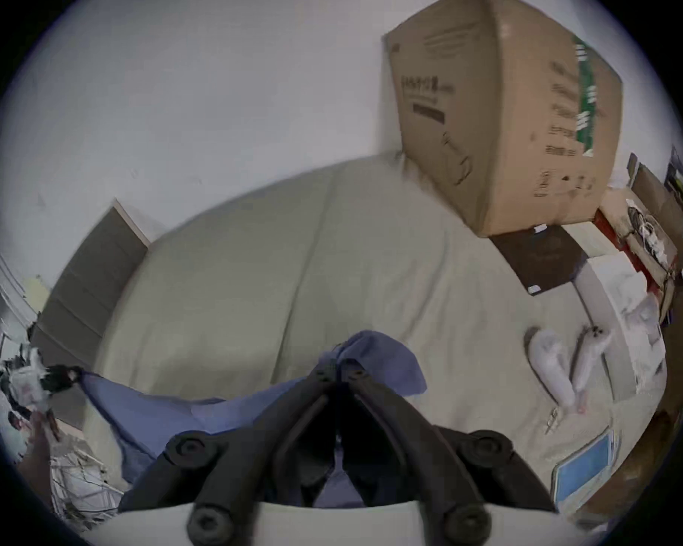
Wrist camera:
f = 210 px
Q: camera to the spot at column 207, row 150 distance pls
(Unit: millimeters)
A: 674
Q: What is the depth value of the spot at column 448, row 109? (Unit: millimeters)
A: 328
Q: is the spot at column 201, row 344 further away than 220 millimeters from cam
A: yes
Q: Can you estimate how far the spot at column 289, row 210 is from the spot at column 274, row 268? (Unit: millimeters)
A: 237
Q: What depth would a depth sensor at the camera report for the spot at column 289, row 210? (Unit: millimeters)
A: 616
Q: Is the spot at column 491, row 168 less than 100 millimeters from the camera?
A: no
